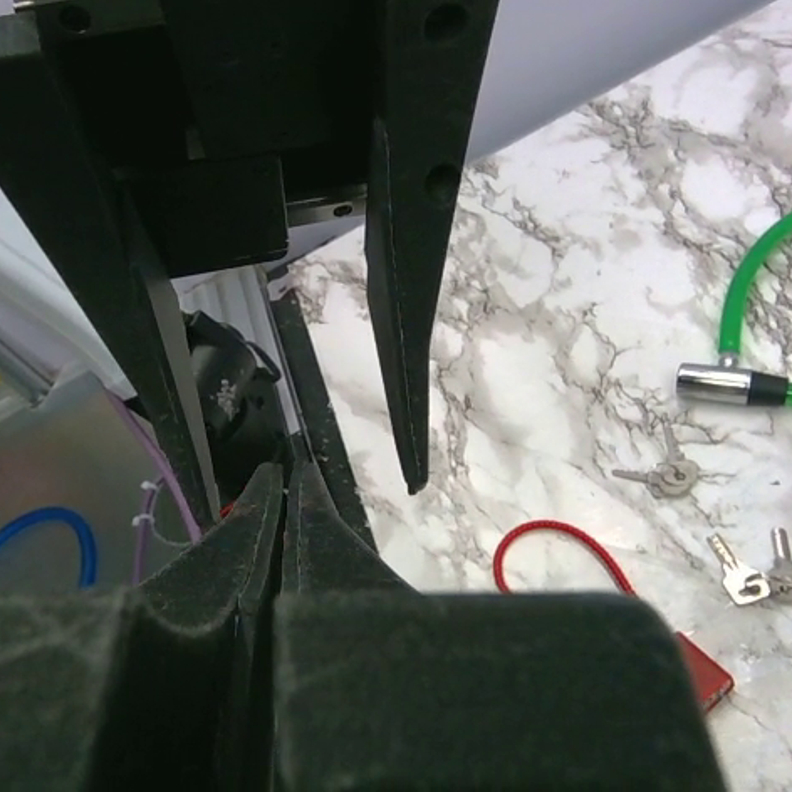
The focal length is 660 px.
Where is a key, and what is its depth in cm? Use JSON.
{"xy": [747, 586], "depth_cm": 34.1}
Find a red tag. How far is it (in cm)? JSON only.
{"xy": [713, 683], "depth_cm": 31.1}
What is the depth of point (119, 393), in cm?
44.0
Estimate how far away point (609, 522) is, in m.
0.398
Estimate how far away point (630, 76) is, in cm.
69.6
